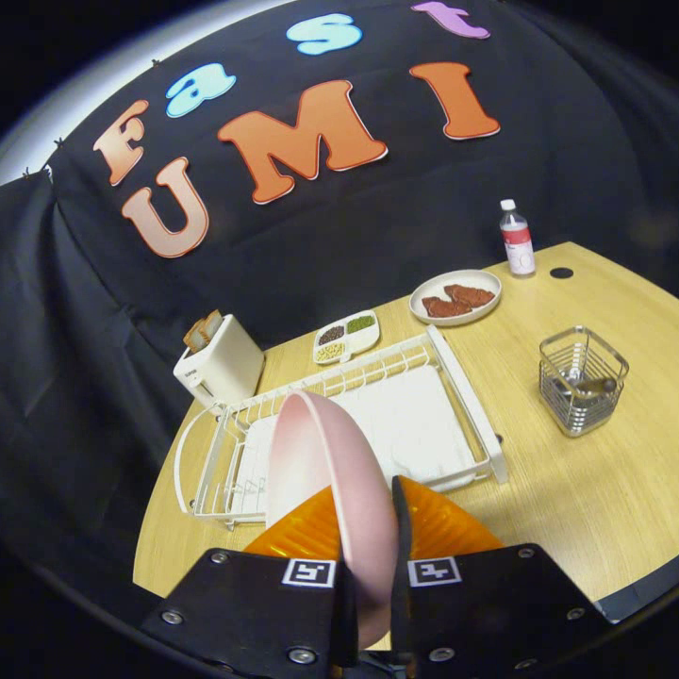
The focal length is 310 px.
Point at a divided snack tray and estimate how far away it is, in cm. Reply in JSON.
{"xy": [345, 338], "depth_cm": 66.9}
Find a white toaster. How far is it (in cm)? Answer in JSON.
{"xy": [220, 363], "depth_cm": 53.9}
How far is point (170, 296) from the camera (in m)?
0.791
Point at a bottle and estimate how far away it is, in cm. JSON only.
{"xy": [516, 238], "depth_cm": 53.5}
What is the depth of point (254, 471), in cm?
41.9
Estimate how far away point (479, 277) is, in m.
0.652
